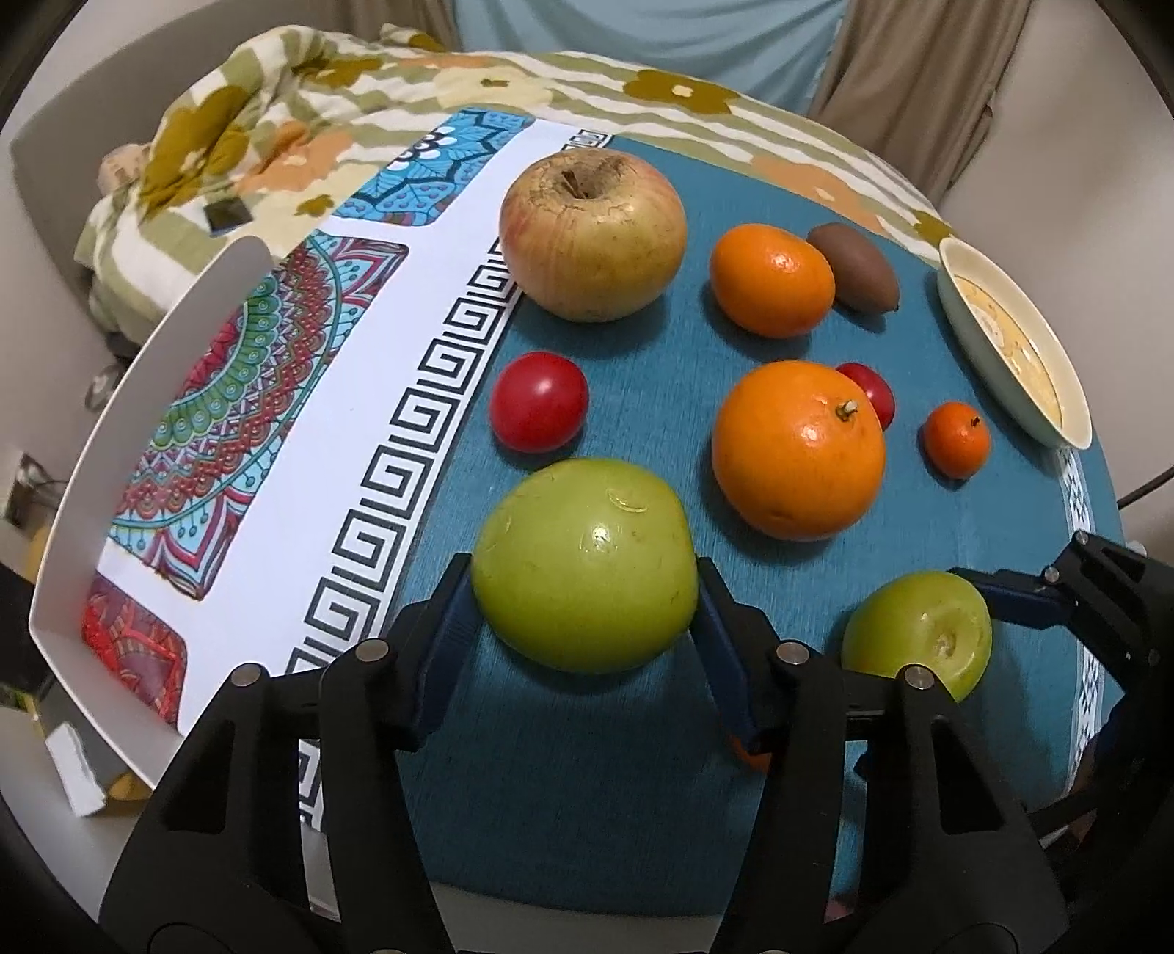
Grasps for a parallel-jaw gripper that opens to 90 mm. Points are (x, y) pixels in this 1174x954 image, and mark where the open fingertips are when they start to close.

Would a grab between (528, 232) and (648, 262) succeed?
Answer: No

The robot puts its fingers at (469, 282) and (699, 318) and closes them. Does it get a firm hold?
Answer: No

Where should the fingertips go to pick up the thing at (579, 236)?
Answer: [[485, 222], [696, 266]]

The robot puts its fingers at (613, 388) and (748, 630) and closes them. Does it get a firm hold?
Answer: No

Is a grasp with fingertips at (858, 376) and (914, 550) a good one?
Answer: No

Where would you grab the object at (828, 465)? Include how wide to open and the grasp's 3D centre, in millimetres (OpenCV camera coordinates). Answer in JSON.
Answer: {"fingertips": [[710, 371], [864, 554]], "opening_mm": 82, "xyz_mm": [68, 4, 138]}

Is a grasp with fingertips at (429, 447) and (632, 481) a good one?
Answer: No

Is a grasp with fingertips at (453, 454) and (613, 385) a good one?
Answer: Yes

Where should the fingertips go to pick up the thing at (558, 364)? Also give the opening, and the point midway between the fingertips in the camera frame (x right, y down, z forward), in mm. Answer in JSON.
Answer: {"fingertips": [[460, 413], [617, 425]], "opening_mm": 53, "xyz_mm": [-15, -10, 151]}

